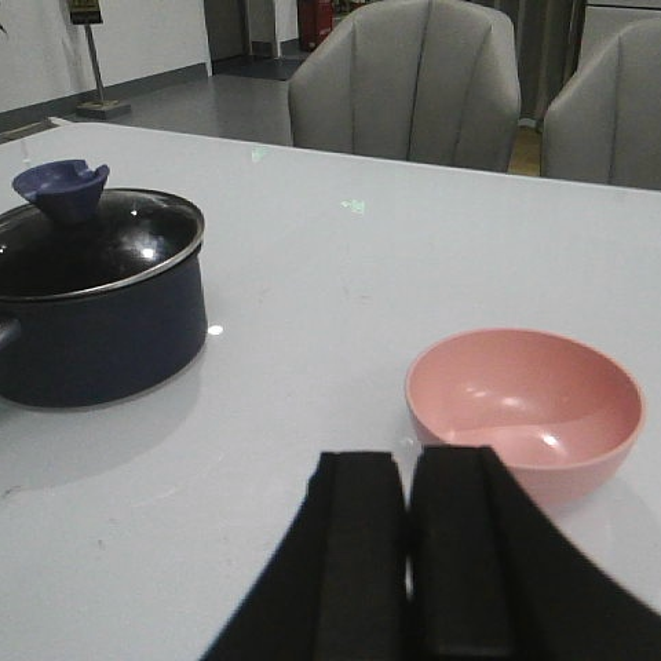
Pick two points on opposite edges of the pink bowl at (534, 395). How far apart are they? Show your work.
Actual span ≈ 13.4 cm
Edges: (424, 352), (624, 458)
Span in pixels = √((624 − 424)² + (458 − 352)²) = 226 px
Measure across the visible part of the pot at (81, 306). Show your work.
Actual span ≈ 17.0 cm
Edges: (80, 161), (80, 405)
Span in pixels = 405 − 161 = 244 px
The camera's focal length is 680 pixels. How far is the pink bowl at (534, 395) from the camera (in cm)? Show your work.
Depth = focal length × actual span ÷ span in pixels = 680 × 13.4 ÷ 226 = 40.3 cm
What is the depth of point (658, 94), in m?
1.222
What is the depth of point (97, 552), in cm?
35.7
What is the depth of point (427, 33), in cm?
139.1
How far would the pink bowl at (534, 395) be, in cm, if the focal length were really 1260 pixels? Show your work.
Depth = focal length × actual span ÷ span in pixels = 1260 × 13.4 ÷ 226 = 74.7 cm
